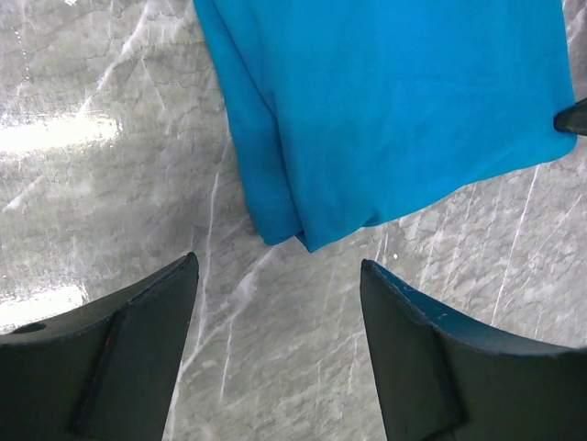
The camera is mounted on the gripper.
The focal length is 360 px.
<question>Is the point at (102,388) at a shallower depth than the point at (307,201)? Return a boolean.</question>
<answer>True</answer>
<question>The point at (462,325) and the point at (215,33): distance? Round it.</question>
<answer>Approximately 0.19 m</answer>
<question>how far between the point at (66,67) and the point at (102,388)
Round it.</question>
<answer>Approximately 0.17 m</answer>
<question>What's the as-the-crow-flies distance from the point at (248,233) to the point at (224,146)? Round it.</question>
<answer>Approximately 0.06 m</answer>
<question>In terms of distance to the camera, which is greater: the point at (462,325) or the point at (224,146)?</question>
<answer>The point at (224,146)</answer>
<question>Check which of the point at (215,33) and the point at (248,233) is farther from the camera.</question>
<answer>The point at (248,233)</answer>
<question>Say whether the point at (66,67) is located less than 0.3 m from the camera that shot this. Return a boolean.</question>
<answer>True</answer>
